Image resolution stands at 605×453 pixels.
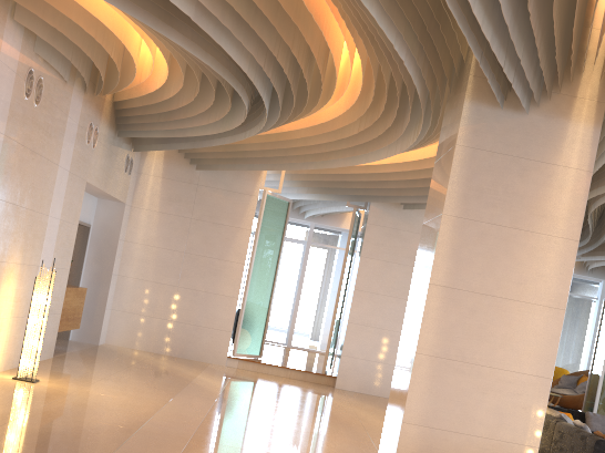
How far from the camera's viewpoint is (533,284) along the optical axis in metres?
8.64

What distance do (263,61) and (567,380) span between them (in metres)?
15.0

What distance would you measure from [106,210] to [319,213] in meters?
6.05

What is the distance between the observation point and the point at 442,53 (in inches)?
334

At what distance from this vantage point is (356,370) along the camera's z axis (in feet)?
59.3

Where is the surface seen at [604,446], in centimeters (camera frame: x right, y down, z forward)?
(349, 254, 1107)

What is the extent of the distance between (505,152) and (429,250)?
112cm

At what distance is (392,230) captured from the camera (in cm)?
1828

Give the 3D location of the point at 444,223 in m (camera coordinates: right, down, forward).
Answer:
(1.26, -0.03, 8.67)

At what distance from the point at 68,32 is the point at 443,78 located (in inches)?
158

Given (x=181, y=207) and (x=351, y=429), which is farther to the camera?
(x=181, y=207)

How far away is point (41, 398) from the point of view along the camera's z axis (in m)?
10.2

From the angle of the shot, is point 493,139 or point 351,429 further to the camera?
point 351,429

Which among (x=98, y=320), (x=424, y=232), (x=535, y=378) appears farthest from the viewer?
(x=98, y=320)

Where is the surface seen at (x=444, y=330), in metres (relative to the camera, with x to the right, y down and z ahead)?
(1.26, 0.92, 8.60)

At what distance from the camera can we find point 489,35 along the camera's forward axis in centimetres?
678

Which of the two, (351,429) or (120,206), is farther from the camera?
(120,206)

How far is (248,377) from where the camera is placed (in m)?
17.0

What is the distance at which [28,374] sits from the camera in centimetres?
1185

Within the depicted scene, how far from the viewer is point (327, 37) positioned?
929cm

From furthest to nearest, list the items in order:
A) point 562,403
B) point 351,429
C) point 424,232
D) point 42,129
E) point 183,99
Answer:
point 562,403 → point 183,99 → point 351,429 → point 42,129 → point 424,232

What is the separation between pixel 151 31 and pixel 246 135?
3534 millimetres

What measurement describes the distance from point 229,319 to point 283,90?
8.16 meters
